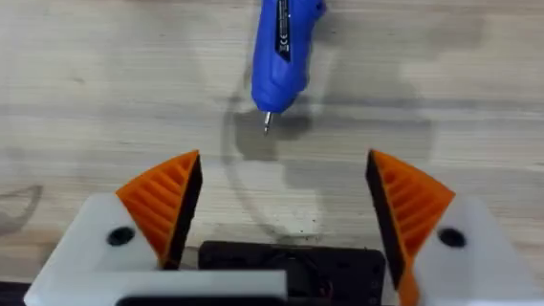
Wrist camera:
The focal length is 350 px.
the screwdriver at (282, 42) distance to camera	28 cm.
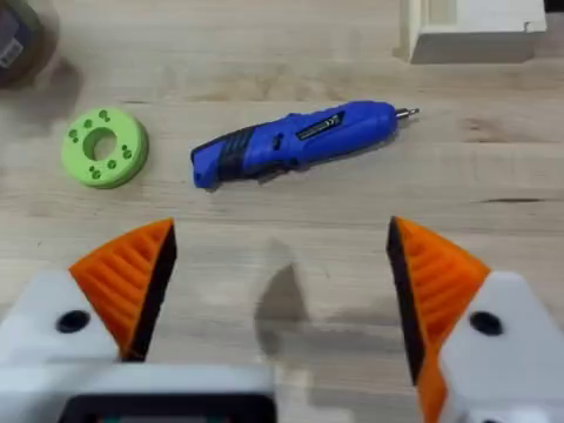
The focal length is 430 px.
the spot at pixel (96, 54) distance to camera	50 cm.
